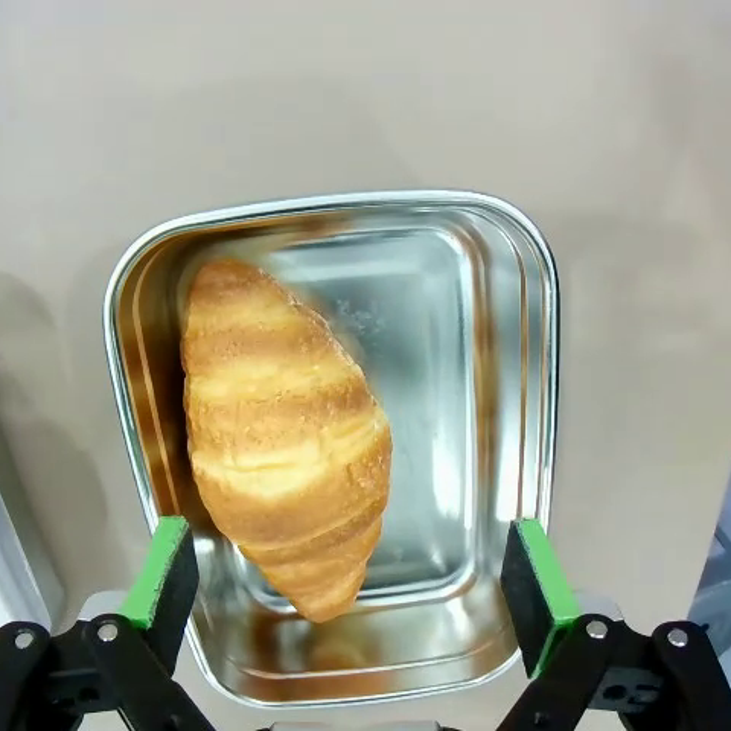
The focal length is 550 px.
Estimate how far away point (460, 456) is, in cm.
21.6
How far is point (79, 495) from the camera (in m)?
0.22
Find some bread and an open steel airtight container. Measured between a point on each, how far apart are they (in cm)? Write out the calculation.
Bread: pixel (284, 433), depth: about 16.4 cm
Open steel airtight container: pixel (533, 319), depth: about 15.6 cm
Offset across the image: about 8.2 cm
Depth offset = 16.4 - 15.6 = 0.8 cm
Total distance = sqrt(offset across the image^2 + depth offset^2) = sqrt(8.2^2 + 0.8^2) = 8.2 cm
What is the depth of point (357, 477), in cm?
17.3
